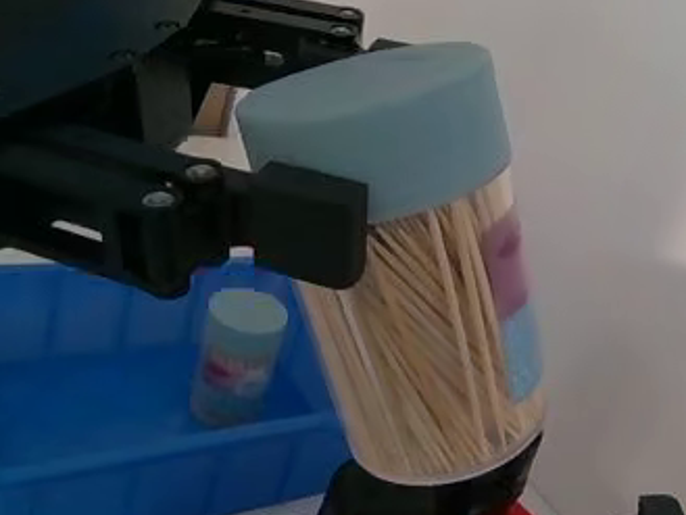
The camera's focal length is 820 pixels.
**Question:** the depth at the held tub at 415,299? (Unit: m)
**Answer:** Depth: 0.153 m.

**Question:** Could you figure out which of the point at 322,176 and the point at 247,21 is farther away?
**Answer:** Probably the point at 247,21.

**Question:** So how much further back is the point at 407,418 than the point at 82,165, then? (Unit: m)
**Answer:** It's 0.023 m farther away.

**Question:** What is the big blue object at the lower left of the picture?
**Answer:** A blue plastic bin

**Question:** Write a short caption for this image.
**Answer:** A black gripper lifts a tub of toothpicks near a blue bin.

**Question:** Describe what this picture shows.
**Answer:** A black robotic gripper holds a clear container of toothpicks by its blue-grey lid, with a similar container sitting in a blue bin behind it.

